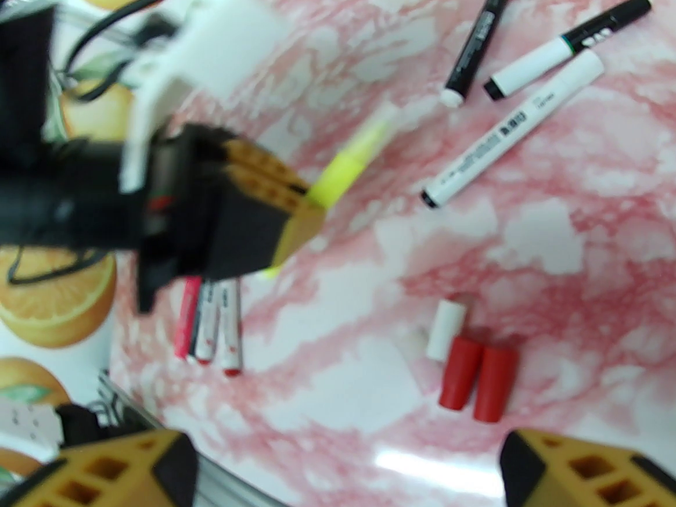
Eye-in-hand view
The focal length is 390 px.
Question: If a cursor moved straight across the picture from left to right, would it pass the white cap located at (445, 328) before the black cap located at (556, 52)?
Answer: Yes.

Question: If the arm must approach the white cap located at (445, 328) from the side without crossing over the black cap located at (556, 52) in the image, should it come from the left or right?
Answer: Left.

